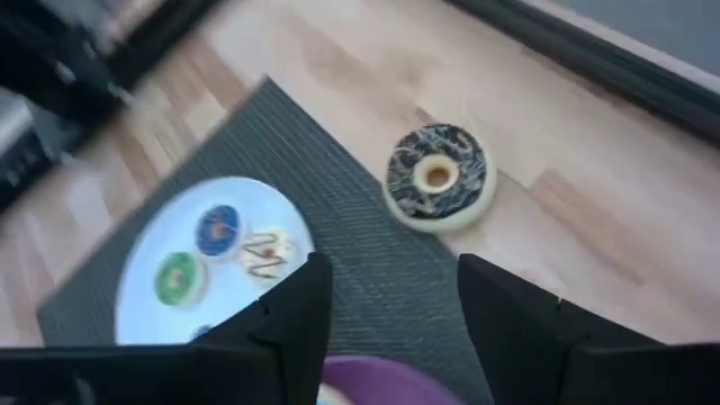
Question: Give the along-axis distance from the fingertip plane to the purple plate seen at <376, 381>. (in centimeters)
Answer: roughly 8.9 cm

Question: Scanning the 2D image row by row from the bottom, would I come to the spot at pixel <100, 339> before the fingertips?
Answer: yes

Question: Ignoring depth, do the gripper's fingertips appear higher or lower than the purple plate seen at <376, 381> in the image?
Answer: higher

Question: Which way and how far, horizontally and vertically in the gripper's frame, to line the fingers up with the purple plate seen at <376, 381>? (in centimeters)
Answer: left: 0.2 cm, down: 13.8 cm

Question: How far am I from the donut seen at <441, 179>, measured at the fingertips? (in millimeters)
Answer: roughly 162 mm

